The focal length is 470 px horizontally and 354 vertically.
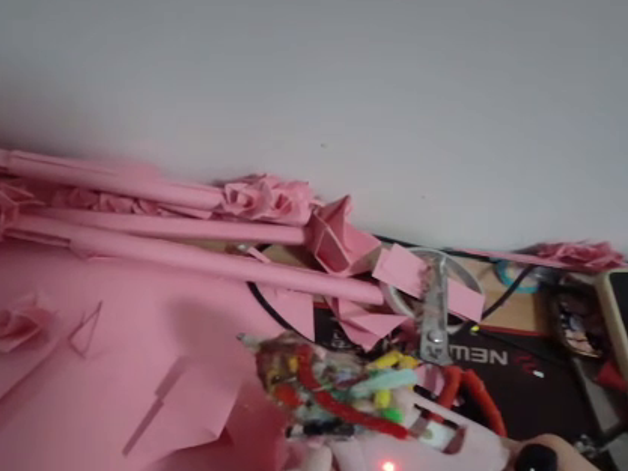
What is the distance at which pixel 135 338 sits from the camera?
243 mm

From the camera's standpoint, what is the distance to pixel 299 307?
30.8cm

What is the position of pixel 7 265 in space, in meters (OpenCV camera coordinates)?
(-0.169, 0.021, 0.241)

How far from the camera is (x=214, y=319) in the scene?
10.81 inches

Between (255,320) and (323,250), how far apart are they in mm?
80

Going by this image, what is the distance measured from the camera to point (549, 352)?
1.193ft

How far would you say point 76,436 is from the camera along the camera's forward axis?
0.641ft

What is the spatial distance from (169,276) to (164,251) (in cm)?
2.1

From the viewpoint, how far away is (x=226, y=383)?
0.702ft

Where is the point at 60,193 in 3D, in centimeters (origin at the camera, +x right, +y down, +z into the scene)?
(-15.4, -3.4, 28.0)

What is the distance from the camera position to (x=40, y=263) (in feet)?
0.820

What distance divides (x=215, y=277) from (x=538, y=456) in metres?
0.202

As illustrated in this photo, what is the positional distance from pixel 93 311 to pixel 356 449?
16.7 centimetres

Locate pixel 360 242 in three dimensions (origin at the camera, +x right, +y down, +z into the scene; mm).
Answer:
(29, 8, 322)

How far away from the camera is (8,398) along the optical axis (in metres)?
0.195

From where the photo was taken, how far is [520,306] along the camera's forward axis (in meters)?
0.402
